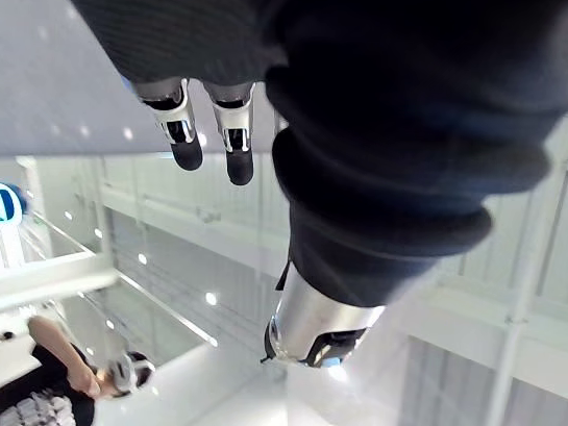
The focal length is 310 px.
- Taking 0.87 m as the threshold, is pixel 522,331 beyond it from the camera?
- Yes.
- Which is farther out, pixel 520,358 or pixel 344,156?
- Pixel 520,358.
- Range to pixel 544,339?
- 1.686 m.
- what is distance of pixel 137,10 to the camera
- 0.076 m.
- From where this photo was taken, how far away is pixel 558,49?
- 0.052 m.
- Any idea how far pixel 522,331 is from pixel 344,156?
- 2.203 m.
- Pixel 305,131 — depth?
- 0.068 m.
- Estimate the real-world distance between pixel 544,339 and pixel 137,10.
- 2.265 m.
